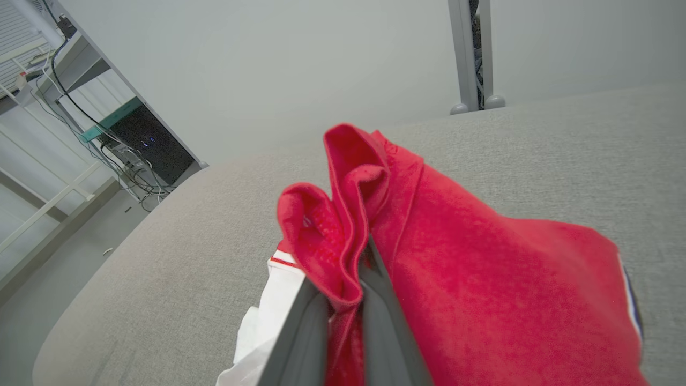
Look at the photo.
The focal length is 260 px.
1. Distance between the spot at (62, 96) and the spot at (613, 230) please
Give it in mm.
Roughly 1700 millimetres.
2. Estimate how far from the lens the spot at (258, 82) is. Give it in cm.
68.2 centimetres, roughly.
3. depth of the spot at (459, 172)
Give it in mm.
About 265 millimetres from the camera.
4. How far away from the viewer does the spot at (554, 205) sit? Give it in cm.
The depth is 19.8 centimetres.
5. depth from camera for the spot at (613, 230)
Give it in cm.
16.8 centimetres or so.
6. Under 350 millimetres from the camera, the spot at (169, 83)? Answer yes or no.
no
